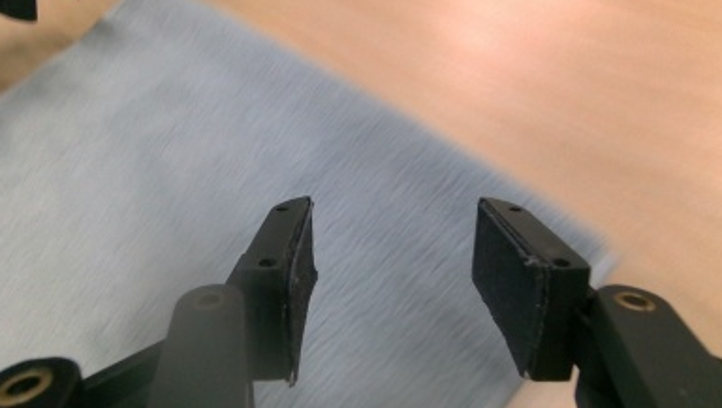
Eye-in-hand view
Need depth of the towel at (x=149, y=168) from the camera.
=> 22.2 centimetres.
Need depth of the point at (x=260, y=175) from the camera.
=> 19.9 centimetres.
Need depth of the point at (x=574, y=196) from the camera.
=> 17.6 centimetres.
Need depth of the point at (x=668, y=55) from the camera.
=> 21.2 centimetres.
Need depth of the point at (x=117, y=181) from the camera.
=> 22.6 centimetres.
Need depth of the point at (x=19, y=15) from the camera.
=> 23.9 centimetres.
